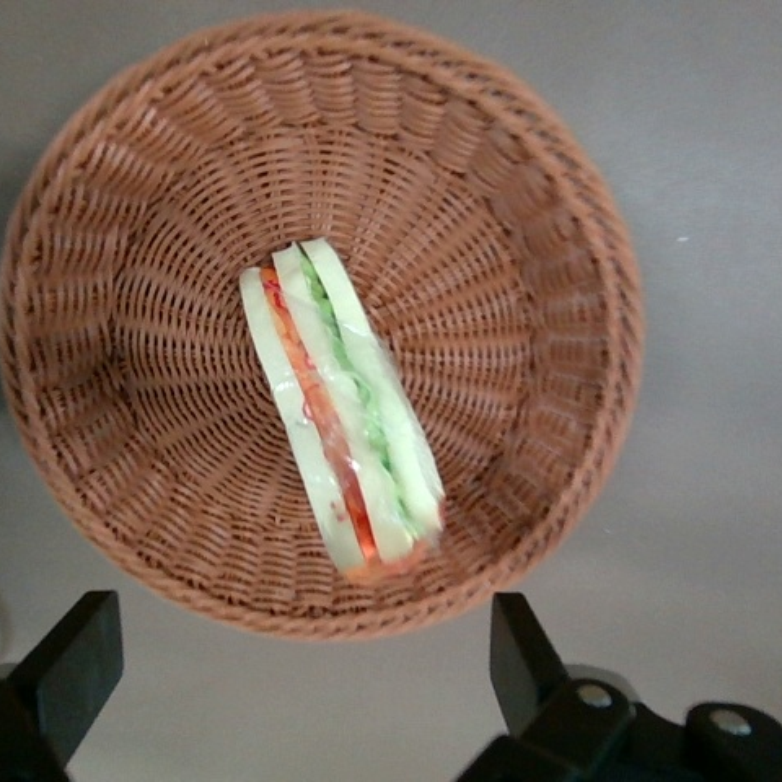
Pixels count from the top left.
Q1. Lateral offset direction of the basket at pixel (126, 212) relative to the TCP: left or right?
A1. Left

Q2. The sandwich at pixel (341, 408): offset from the fingertips, in the hand frame, in m?
A2. Right: 0.006 m, up: 0.032 m, forward: 0.104 m

Q3. Hand frame: the basket at pixel (126, 212)'s up/down offset from the tool axis, in m?
A3. Up: 0.117 m

